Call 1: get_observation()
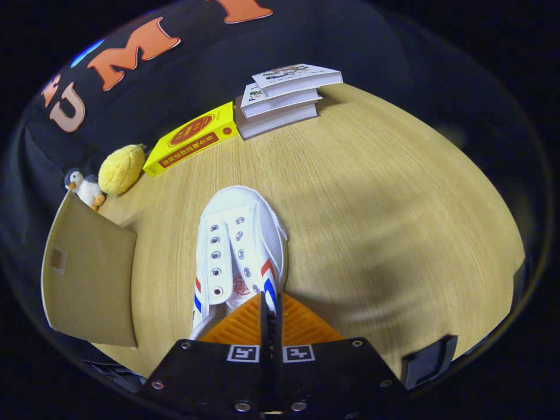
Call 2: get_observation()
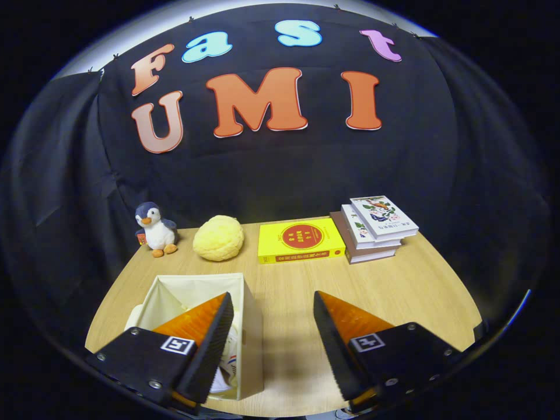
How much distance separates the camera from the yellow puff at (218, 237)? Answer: 0.527 metres.
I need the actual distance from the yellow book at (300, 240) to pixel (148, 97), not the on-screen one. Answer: 0.965 metres.
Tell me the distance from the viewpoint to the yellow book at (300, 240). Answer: 0.567 metres.
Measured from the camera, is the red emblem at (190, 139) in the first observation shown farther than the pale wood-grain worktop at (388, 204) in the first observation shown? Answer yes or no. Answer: Yes.
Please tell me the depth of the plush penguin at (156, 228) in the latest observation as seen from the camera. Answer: 0.580 metres.
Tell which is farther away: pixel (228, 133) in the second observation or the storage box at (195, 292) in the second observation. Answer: Pixel (228, 133) in the second observation.
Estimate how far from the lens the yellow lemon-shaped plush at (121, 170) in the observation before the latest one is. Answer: 0.375 metres.
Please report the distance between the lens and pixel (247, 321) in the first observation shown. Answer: 0.099 metres.
